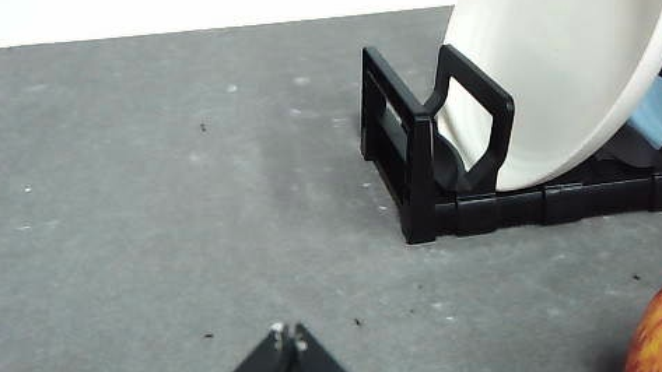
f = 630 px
To grasp the black plate rack at [444, 199], the jaws have to slide right.
To grasp the light blue plate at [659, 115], the jaws have to slide right.
The approach-axis offset between the TCP and the black plate rack at [444, 199] is 0.232 m.
